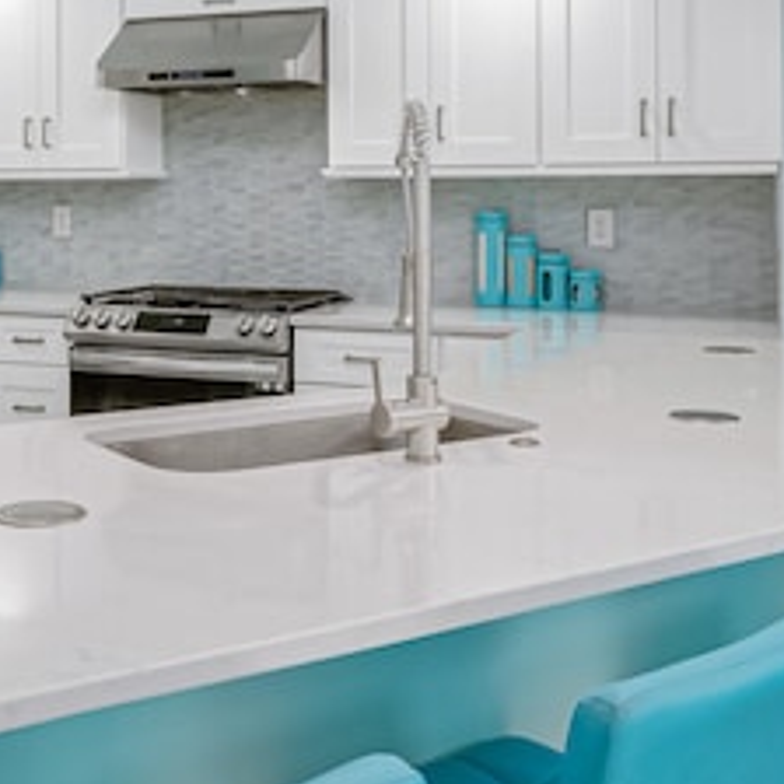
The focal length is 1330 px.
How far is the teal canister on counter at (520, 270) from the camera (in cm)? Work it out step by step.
Edges: (522, 232), (520, 308)
Actual span: about 26.4 cm
Span in pixels = sqrt((522 - 520)^2 + (308 - 232)^2) = 76 px
Depth = focal length * actual span / span in pixels = 1330 * 26.4 / 76 = 462.0 cm
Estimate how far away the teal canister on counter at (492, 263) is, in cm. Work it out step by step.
Edges: (491, 208), (488, 307)
Actual span: about 34.7 cm
Span in pixels = sqrt((491 - 488)^2 + (307 - 208)^2) = 99 px
Depth = focal length * actual span / span in pixels = 1330 * 34.7 / 99 = 466.2 cm
